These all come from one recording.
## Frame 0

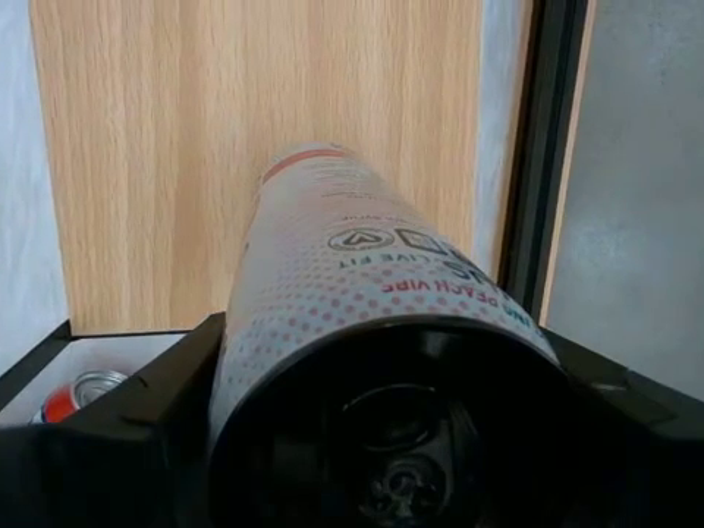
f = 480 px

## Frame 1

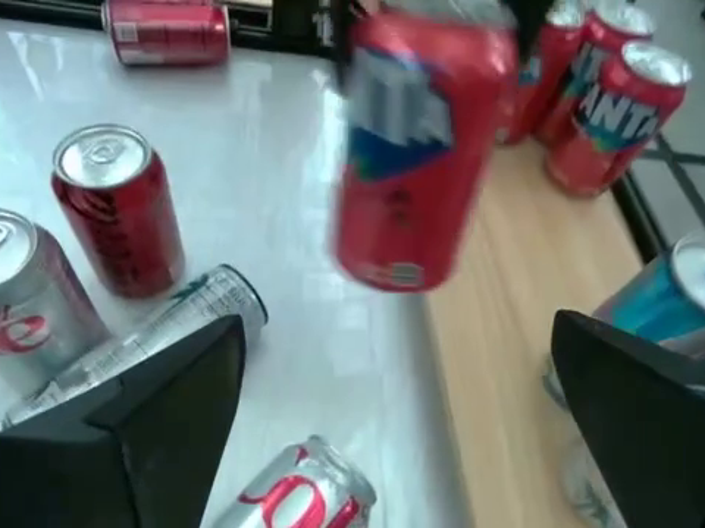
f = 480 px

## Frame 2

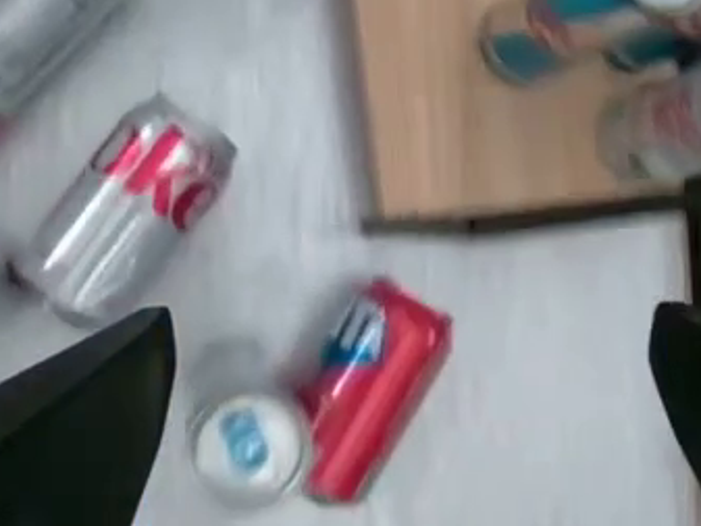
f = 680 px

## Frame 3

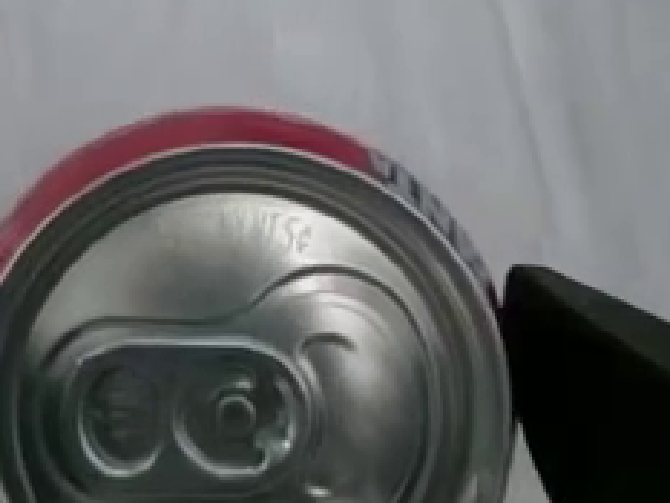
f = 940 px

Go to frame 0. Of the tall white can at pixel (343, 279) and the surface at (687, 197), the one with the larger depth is the surface at (687, 197).
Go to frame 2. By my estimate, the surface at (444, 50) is 0.389 m from the camera.
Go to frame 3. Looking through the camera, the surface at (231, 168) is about 0.093 m away.
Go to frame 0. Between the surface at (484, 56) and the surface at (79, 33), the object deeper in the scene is the surface at (484, 56).
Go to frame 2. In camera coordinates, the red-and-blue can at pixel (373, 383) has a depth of 0.366 m.
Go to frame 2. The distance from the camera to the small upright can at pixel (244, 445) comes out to 0.283 m.
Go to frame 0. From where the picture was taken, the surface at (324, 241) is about 0.088 m away.
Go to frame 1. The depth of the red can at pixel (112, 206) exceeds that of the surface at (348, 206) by 0.068 m.
